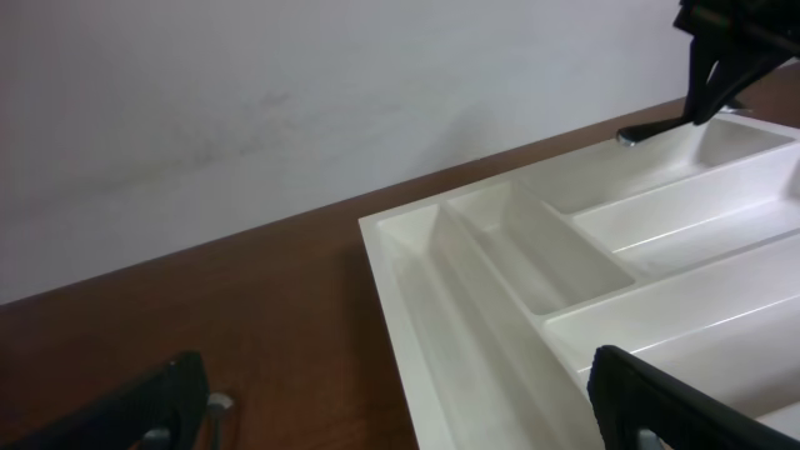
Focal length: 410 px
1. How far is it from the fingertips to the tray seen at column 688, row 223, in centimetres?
Looks like 39.3 centimetres.
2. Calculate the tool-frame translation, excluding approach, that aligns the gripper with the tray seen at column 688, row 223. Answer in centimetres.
You'd move 27.0 centimetres right and 9.2 centimetres down.
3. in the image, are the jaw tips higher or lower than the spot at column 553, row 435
The jaw tips are higher in the image.
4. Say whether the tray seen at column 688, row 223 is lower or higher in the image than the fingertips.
The tray seen at column 688, row 223 is higher in the image.
